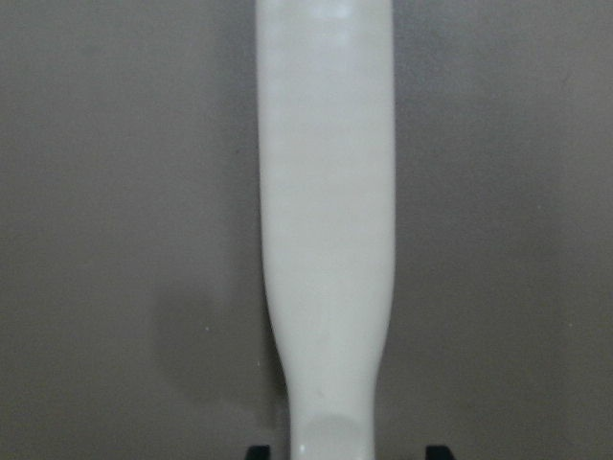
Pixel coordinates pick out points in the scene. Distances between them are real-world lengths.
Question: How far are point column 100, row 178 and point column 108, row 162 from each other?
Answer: 8 mm.

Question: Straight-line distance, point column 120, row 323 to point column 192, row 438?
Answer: 57 mm.

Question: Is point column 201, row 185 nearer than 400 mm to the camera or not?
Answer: Yes.

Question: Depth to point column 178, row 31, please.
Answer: 186 mm.

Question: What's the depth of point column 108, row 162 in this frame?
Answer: 188 mm.

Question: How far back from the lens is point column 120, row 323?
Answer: 187 mm.

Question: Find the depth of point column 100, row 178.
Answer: 188 mm.

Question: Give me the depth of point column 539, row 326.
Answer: 181 mm.

